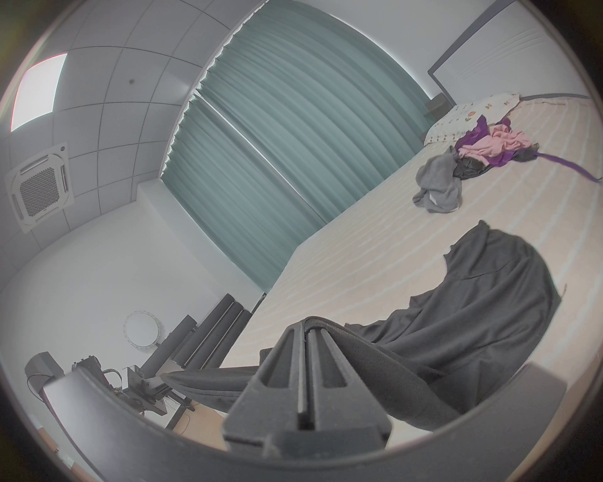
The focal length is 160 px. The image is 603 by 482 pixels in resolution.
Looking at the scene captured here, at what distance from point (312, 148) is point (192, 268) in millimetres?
2341

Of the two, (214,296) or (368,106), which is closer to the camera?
(368,106)

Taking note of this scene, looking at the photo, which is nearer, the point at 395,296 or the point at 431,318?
the point at 431,318

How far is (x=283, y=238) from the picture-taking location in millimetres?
2120

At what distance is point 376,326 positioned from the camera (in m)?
0.272

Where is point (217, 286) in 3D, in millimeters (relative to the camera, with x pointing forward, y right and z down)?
(2264, -1277, 682)

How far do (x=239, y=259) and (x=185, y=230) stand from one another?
3.274ft

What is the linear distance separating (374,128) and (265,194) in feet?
4.524

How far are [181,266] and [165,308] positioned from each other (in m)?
0.701

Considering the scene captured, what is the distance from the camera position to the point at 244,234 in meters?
2.279

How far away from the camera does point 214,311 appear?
6.549 feet

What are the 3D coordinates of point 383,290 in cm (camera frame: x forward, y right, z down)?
(37.2, 20.6, 12.3)

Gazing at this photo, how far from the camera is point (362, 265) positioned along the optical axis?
53.1 centimetres

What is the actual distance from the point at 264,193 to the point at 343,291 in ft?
5.504

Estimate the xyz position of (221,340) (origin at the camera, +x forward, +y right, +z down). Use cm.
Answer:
(185.0, -107.3, 132.3)

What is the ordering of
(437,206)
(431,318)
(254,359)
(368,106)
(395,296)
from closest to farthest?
(431,318) < (395,296) < (437,206) < (254,359) < (368,106)

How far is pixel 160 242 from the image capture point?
211.2 cm

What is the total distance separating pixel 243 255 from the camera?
247.2cm

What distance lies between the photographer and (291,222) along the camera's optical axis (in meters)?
1.977

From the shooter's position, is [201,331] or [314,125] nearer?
[314,125]

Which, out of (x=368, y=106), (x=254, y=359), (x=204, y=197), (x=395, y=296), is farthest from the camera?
(x=204, y=197)

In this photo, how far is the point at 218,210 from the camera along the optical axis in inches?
86.93

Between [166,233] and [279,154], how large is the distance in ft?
6.768
